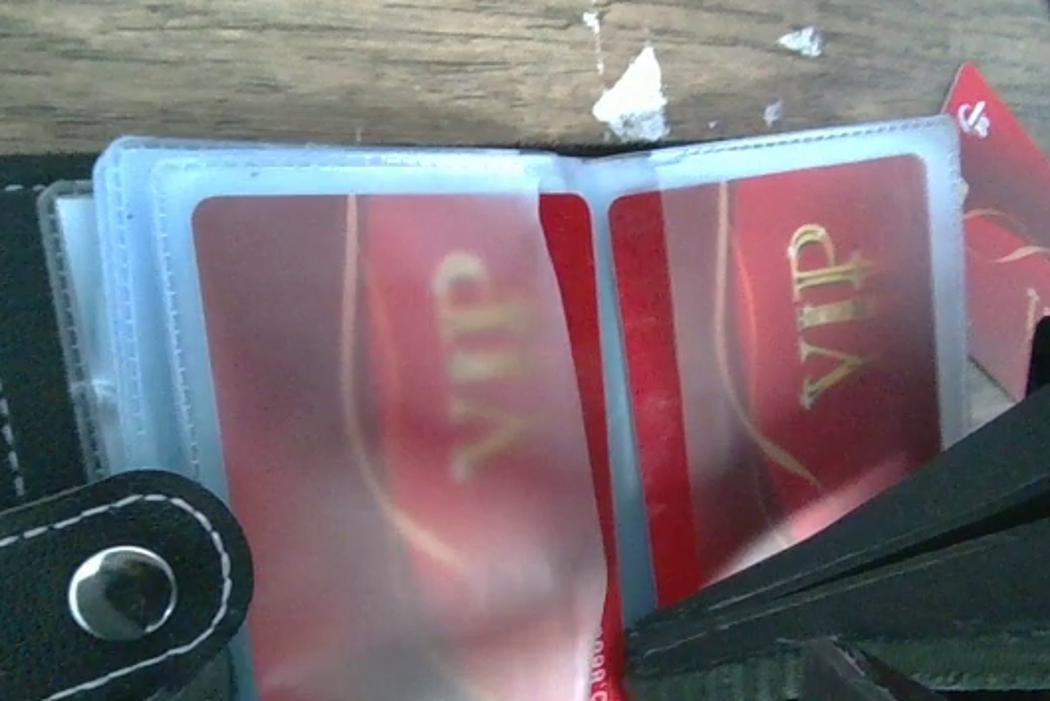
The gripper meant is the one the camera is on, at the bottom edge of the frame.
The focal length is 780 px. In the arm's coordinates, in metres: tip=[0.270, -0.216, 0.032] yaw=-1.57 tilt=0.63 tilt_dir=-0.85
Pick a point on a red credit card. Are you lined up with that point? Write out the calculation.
Red credit card: at (775, 292)
Where the gripper would land if lowered straight down: (477, 662)
Gap right in the picture ≈ 0.051 m
Gap up in the picture ≈ 0.052 m
Picture right, in the arm's axes = (cos(yaw), sin(yaw)) = (cos(-1.57), sin(-1.57)) = (0.001, -1.000)
Picture up, in the arm's axes = (-sin(yaw), cos(yaw)) = (1.000, 0.001)
Move = gap right * picture right + gap up * picture up = 0.051 * (0.001, -1.000) + 0.052 * (1.000, 0.001) = (0.052, -0.051) m
Goal = tip + move = (0.270, -0.216) + (0.052, -0.051) = (0.322, -0.267) m
Distance to move = sqrt(0.052^2 + (-0.051)^2) = 0.073 m
Lined up (within 0.02 m)? 0.073 >= 0.02, so no
